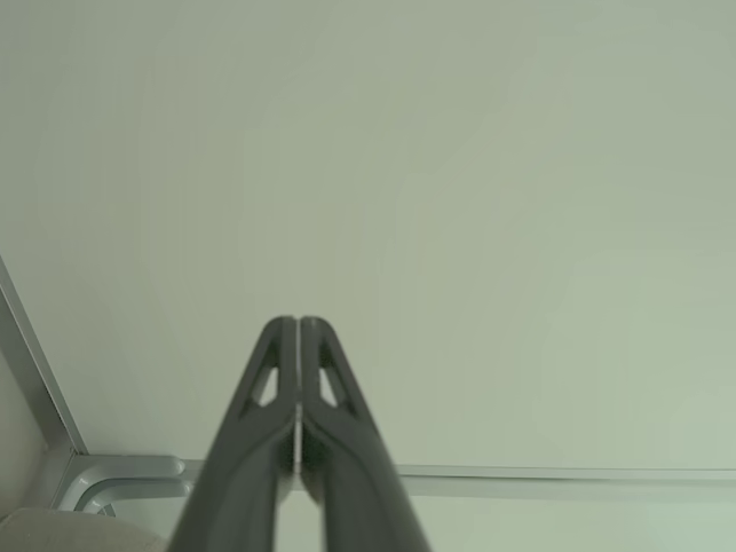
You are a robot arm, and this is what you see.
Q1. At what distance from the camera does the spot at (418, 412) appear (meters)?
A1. 0.793 meters.

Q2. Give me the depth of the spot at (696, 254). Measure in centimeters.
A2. 65.8 centimeters.

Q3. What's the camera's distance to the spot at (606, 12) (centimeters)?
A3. 52.0 centimeters.

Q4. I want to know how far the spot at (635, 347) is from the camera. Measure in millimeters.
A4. 735 millimeters.

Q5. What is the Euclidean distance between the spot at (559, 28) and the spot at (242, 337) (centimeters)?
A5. 47.8 centimeters.

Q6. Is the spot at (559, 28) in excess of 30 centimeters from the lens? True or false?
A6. True.

